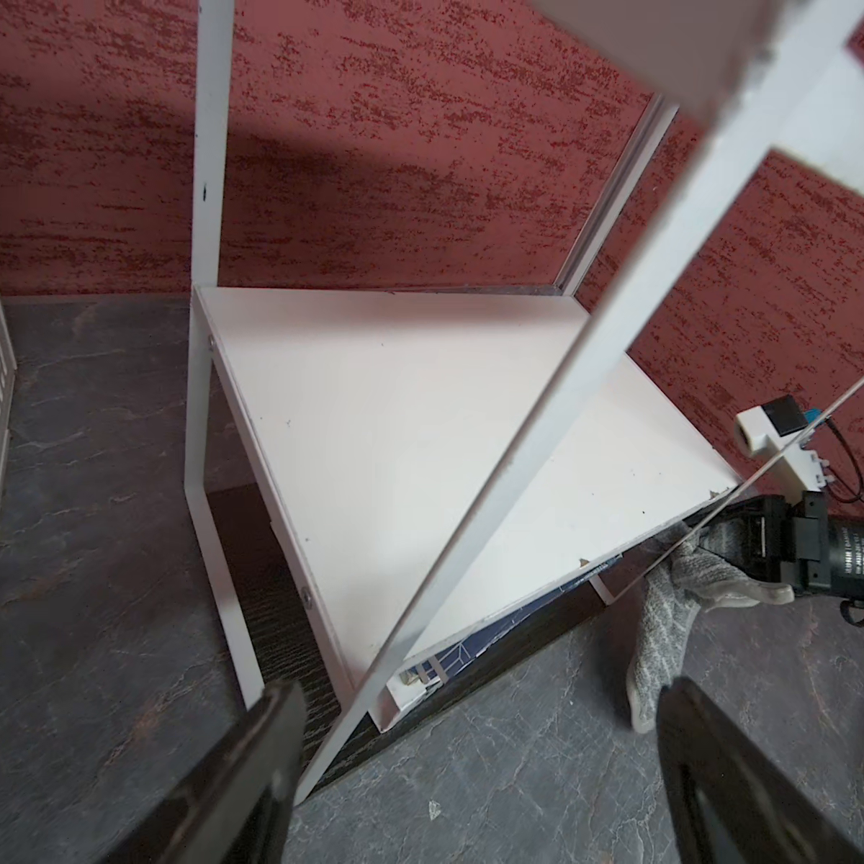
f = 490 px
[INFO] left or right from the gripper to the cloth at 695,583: Right.
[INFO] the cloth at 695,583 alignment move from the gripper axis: Right: 16 centimeters, down: 17 centimeters.
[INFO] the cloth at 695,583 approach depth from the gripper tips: 21 centimeters.
